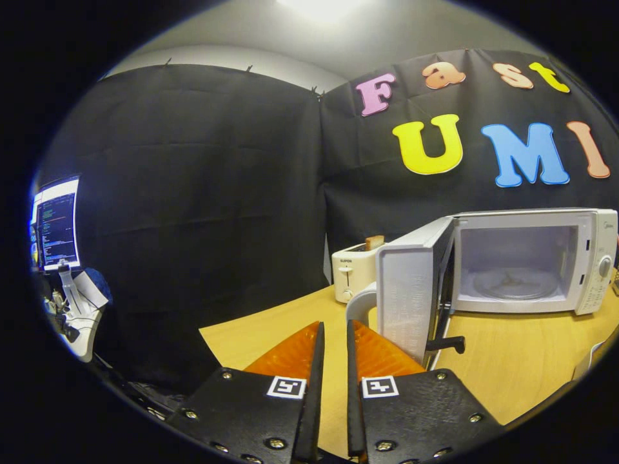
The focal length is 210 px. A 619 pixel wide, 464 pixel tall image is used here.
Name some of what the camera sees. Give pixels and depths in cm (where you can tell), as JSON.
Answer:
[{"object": "white microwave", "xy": [534, 261]}, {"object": "white toaster", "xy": [353, 270], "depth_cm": 52.7}, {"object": "wooden table", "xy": [501, 367]}]

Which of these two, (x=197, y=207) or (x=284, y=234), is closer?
(x=197, y=207)

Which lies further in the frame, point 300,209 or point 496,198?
point 300,209

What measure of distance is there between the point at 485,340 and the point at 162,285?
0.98 m

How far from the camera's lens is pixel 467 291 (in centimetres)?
37.9

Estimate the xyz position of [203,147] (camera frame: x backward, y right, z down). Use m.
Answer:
(-0.756, -0.467, -0.413)

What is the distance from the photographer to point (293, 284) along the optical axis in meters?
1.02

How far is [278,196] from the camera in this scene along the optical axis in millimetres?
986

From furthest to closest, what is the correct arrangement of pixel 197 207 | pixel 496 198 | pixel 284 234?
pixel 284 234
pixel 197 207
pixel 496 198

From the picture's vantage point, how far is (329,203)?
3.770 ft

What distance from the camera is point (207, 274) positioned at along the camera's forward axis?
77.4cm

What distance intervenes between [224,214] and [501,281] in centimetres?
98.9

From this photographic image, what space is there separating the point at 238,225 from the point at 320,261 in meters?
0.48

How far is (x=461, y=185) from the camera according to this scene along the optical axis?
0.65 m

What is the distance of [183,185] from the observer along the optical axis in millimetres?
717

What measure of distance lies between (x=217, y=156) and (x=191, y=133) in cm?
18.9

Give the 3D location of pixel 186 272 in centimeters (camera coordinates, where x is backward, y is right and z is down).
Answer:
(-72.1, -49.2, 17.5)

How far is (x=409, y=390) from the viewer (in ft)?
0.17
